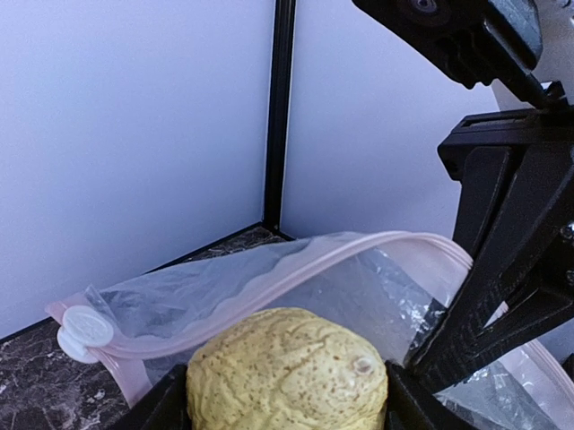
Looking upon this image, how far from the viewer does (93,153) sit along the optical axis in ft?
1.290

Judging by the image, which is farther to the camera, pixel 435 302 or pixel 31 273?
pixel 31 273

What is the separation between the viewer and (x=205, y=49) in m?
0.469

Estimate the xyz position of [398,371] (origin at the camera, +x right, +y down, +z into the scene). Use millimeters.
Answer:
(36, 47, 80)

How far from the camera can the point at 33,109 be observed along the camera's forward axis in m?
0.301

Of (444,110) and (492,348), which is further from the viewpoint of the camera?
(444,110)

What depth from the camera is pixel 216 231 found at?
640 mm

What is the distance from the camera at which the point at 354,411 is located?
65 mm

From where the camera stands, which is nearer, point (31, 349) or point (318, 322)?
point (318, 322)

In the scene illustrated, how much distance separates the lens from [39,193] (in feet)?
1.135

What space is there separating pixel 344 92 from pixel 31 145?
20.67 inches

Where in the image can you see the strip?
(337,255)

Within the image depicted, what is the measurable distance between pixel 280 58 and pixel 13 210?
0.551 m

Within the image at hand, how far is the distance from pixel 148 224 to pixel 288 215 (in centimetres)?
33.8

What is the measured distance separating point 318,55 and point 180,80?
0.270 m

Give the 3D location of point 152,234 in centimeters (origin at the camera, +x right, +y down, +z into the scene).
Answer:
(-22.8, 3.3, 51.9)

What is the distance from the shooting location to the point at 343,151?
57.8 cm

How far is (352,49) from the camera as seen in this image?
493mm
